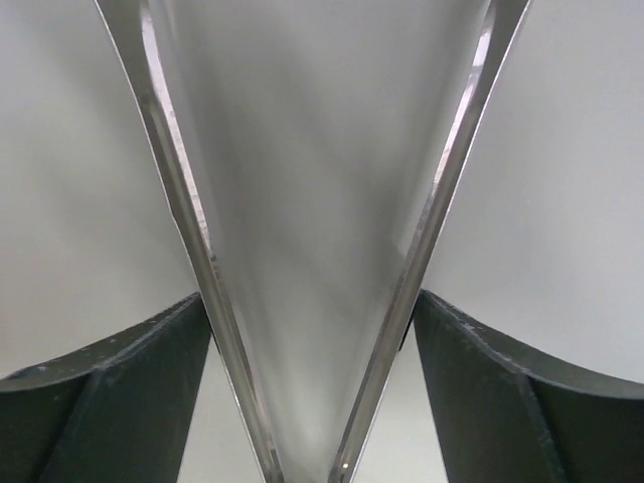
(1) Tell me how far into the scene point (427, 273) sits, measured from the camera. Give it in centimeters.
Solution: 14.9 cm.
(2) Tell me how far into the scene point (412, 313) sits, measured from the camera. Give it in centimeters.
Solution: 15.2 cm.
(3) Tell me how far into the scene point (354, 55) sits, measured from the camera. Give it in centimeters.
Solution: 12.8 cm.
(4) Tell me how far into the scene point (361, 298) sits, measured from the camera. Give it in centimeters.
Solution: 15.2 cm.
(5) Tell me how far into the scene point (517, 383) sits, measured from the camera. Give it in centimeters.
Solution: 7.2 cm.
